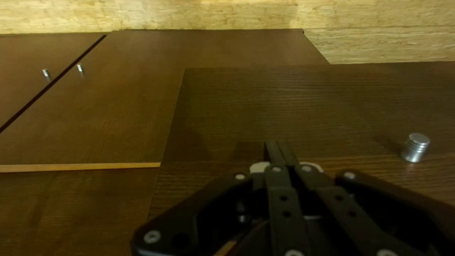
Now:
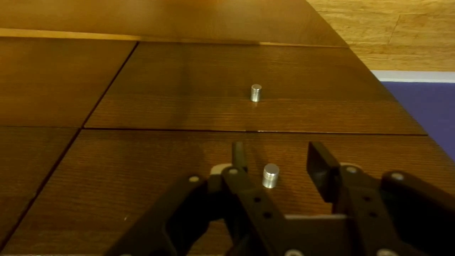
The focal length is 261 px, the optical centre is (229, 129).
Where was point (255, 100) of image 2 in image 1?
out of view
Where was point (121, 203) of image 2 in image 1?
out of view
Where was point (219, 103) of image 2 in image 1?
out of view
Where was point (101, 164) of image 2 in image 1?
out of view
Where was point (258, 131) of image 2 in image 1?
out of view
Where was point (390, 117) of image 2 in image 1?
out of view
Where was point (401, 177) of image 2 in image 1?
on the gripper
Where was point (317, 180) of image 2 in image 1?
on the gripper
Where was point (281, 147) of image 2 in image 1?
out of view
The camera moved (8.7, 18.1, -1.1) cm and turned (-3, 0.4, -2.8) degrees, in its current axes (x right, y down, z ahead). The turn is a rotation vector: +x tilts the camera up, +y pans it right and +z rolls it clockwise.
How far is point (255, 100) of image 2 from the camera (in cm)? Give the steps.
Same point in image 1: out of view, so can't triangulate
Depth ≈ 29.5 cm
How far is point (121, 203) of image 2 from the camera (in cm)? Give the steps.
Same point in image 1: out of view, so can't triangulate
Depth ≈ 18.6 cm
